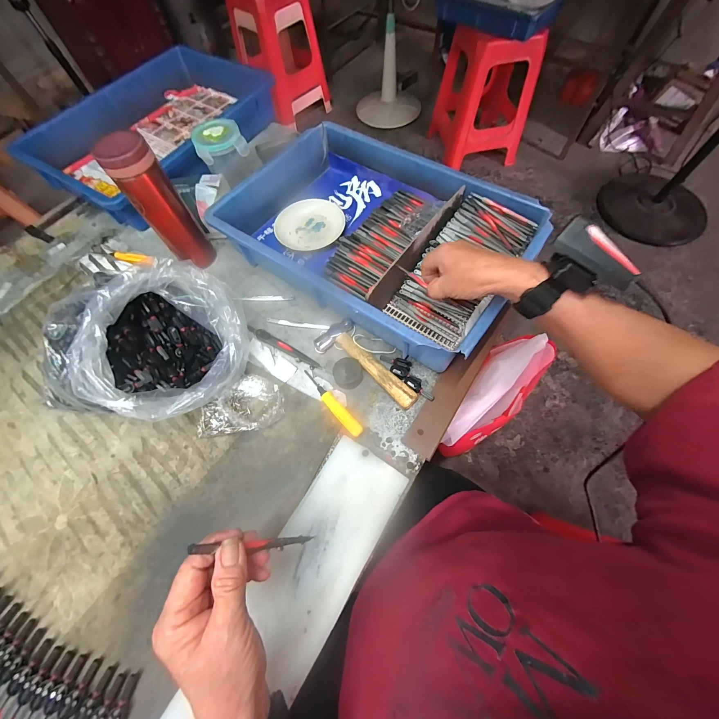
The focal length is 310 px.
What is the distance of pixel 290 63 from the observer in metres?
1.702

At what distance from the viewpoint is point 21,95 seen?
4.544 ft

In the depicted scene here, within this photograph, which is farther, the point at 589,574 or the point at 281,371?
the point at 281,371

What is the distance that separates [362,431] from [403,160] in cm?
44.3

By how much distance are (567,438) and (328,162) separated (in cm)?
108.0

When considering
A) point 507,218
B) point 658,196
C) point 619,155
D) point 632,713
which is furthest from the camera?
point 619,155

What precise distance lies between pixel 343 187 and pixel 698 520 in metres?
0.620

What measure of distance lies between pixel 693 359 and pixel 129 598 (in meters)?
0.561

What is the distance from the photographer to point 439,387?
15.80 inches

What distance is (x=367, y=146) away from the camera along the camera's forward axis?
0.530 metres

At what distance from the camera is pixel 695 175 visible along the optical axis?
4.857ft

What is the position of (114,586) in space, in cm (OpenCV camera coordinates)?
(-26.1, 24.2, 32.8)

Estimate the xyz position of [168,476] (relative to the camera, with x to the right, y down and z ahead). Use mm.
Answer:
(-234, 143, 376)

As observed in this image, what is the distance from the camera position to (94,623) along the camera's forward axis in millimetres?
316

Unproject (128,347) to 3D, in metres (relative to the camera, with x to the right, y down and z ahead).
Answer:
(-0.284, -0.015, 0.377)

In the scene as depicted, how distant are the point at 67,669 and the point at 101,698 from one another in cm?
4.7

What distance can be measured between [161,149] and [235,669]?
834 mm

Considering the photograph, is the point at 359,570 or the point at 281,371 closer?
the point at 359,570

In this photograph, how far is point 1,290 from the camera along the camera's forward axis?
0.504m

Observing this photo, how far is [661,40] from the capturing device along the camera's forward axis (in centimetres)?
144.0

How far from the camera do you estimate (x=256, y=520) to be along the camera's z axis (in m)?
0.352

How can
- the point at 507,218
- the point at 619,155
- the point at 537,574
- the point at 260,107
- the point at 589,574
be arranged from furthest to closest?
the point at 619,155 > the point at 260,107 > the point at 507,218 > the point at 537,574 > the point at 589,574

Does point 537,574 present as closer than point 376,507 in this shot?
Yes
